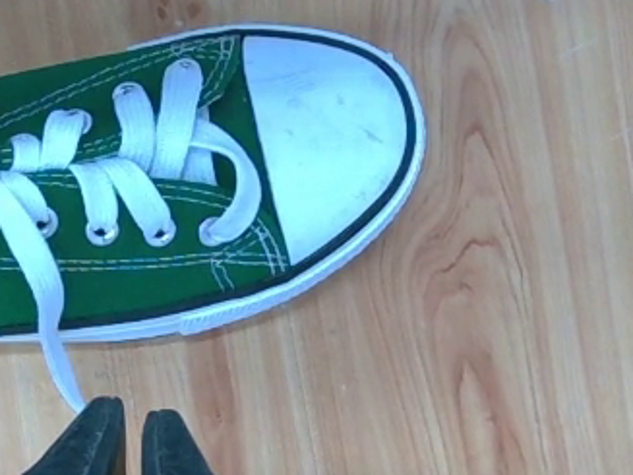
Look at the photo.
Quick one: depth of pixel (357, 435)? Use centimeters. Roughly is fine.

Roughly 29 centimeters from the viewpoint.

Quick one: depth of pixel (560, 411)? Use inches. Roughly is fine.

12 inches, roughly.

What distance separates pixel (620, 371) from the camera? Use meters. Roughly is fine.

It's about 0.32 meters away.

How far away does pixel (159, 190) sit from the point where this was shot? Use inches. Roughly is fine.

It's about 9 inches away.

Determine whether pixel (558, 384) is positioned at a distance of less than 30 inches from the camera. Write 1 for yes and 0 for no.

1

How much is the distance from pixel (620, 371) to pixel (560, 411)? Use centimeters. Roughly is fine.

Somewhere around 3 centimeters.

